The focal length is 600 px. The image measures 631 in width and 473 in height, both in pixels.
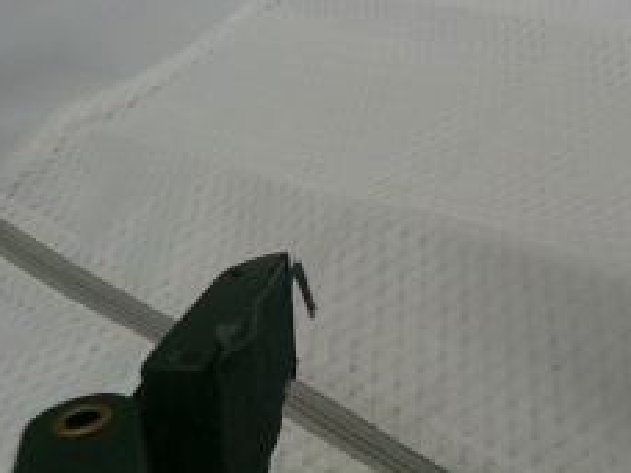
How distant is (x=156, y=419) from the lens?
0.07m

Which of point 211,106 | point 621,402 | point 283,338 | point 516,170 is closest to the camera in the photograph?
point 283,338

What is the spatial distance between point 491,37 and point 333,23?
94 millimetres

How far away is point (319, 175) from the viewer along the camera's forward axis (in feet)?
0.85

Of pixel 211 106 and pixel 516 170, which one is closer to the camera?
pixel 516 170

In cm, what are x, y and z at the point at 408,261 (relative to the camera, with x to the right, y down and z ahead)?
(3.4, 0.9, 21.5)

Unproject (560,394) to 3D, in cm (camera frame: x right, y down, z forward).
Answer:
(7.2, 4.7, 16.7)

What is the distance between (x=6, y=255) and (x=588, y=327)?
234mm

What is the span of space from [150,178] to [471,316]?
163mm

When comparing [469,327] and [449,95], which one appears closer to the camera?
[469,327]

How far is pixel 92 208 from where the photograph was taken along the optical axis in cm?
28.4

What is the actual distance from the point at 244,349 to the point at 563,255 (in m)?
0.15

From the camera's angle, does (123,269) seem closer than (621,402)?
No

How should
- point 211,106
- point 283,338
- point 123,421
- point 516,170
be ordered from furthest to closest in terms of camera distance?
point 211,106 → point 516,170 → point 283,338 → point 123,421

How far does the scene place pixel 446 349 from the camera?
188 millimetres

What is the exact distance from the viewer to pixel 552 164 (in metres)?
0.23

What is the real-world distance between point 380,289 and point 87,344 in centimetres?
10.7

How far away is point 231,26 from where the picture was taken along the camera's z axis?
1.230ft

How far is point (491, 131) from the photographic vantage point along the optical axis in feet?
0.83

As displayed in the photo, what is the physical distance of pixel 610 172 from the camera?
21.8 cm

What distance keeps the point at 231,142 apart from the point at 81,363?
118 millimetres

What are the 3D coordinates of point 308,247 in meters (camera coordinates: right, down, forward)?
(-0.002, 0.004, 0.232)

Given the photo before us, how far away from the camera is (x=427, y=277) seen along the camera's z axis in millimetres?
208
